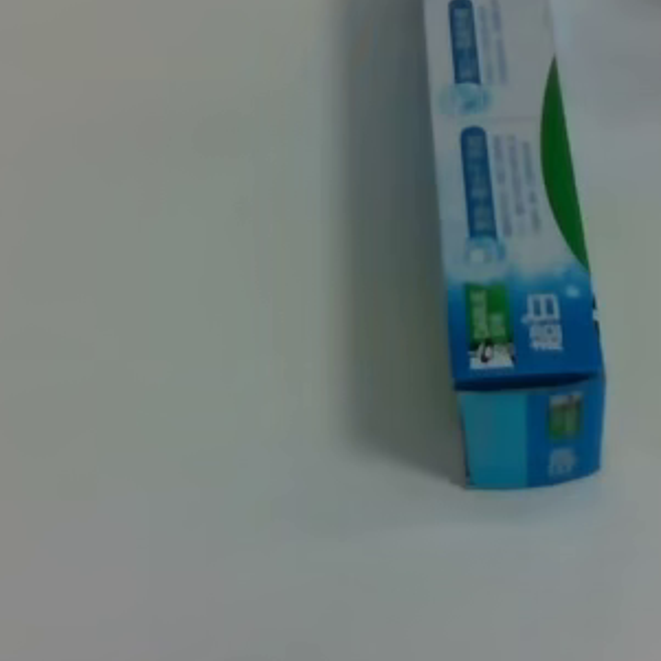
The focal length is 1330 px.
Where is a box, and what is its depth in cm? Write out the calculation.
Pixel: (521, 308)
Opposite edges: (437, 173), (570, 157)
Size in the image = sqrt((570 - 437)^2 + (173 - 157)^2) = 134 px
Physical size ≈ 4.1 cm
Distance from the camera = focal length * physical size / size in the image = 1330 * 4.1 / 134 = 40.7 cm
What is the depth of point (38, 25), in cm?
58.9
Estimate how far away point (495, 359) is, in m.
0.371
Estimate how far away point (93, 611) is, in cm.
40.6
